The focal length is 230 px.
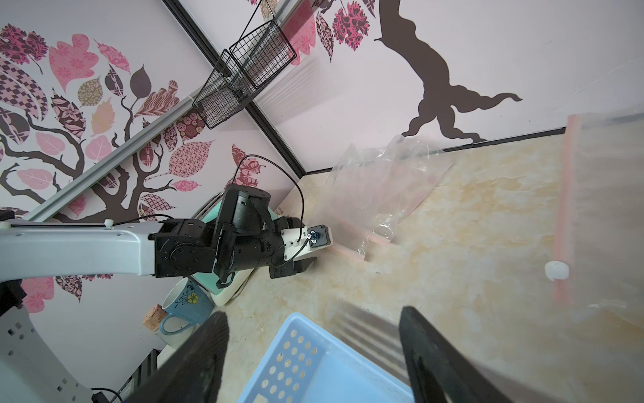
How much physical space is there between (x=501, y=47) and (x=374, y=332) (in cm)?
45.6

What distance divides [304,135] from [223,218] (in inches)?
20.38

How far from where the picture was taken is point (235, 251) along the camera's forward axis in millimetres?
357

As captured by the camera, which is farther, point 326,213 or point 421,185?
point 326,213

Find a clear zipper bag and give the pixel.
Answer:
[609, 216]

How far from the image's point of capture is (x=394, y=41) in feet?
1.462

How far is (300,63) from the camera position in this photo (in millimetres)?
610

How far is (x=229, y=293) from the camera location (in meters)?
0.577

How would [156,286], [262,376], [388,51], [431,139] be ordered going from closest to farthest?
[262,376], [388,51], [431,139], [156,286]

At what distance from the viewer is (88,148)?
59.6 centimetres

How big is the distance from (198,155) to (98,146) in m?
0.243

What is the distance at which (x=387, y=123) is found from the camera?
1.885ft

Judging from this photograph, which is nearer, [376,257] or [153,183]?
[376,257]

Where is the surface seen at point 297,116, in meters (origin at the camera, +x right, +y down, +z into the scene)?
(-0.056, -0.244, 0.759)

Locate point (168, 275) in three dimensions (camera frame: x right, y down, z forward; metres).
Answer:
(-0.214, 0.111, 0.331)

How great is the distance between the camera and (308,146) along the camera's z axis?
831 mm

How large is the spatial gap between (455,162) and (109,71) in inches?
35.44

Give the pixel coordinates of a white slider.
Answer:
(556,271)

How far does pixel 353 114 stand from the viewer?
24.28 inches
